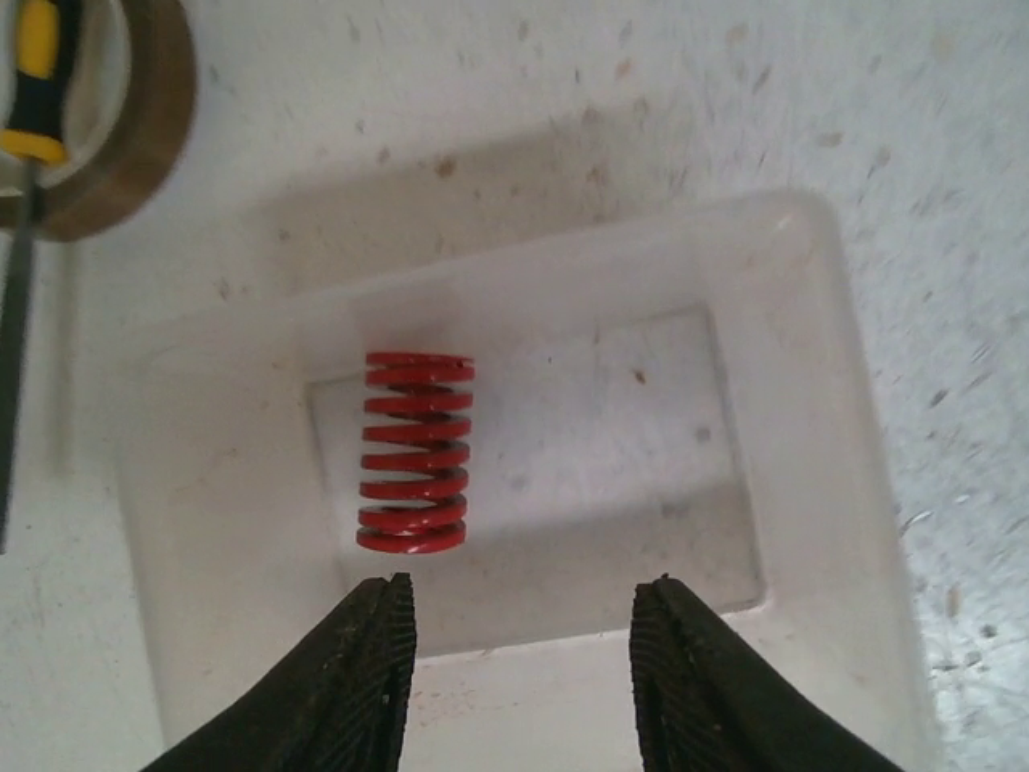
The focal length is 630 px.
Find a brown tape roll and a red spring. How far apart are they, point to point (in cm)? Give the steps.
Brown tape roll: pixel (134, 160), depth ≈ 18.3 cm
Red spring: pixel (423, 521), depth ≈ 15.8 cm
Difference across the image ≈ 13.5 cm
Depth difference = 18.3 - 15.8 = 2.5 cm
Total distance = sqrt(difference across the image^2 + depth difference^2) = sqrt(13.5^2 + 2.5^2) = 13.7 cm
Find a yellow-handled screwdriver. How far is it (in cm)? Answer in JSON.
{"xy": [44, 55], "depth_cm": 17.8}
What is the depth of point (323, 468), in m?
0.192
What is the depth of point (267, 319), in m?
0.194
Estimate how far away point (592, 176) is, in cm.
18.2
